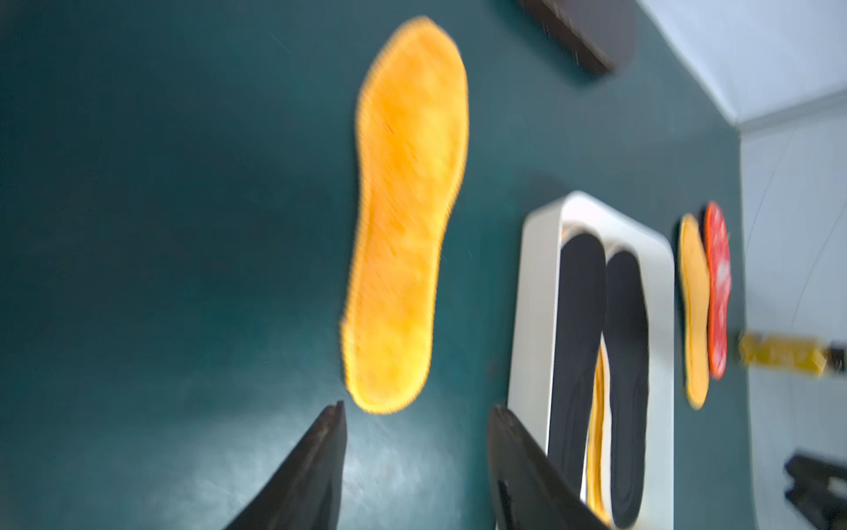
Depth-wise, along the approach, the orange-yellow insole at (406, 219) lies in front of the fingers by 0.110 m.
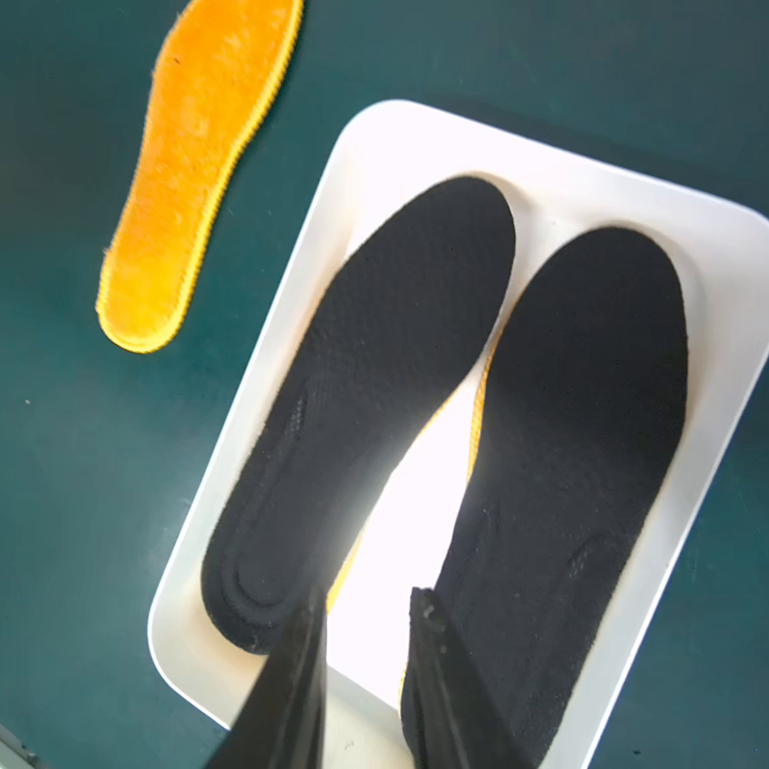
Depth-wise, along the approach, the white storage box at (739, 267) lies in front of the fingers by 0.117 m.
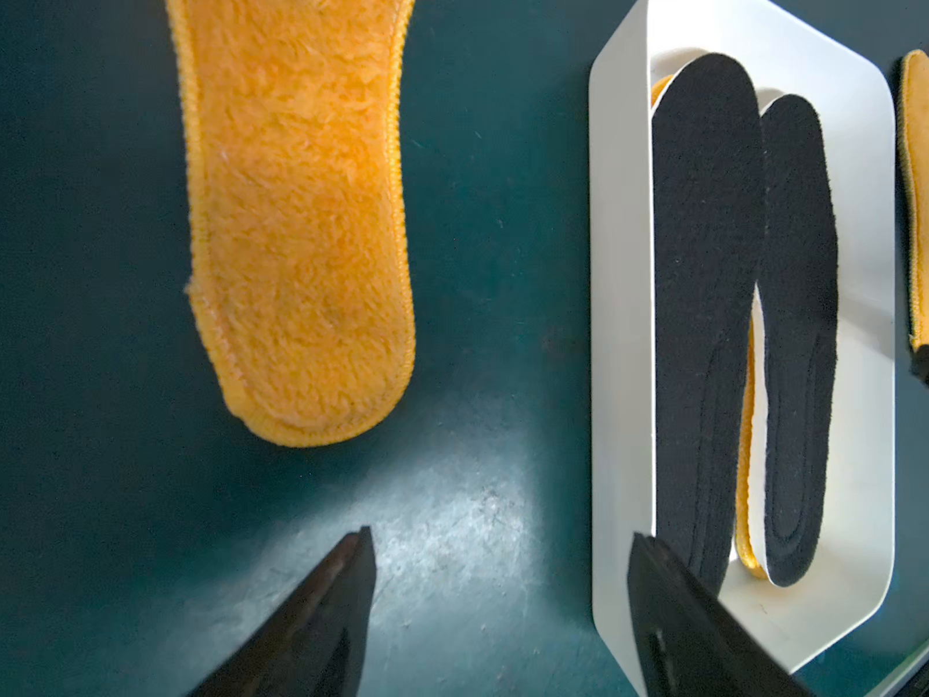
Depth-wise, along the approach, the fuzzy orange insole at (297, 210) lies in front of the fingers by 0.053 m.
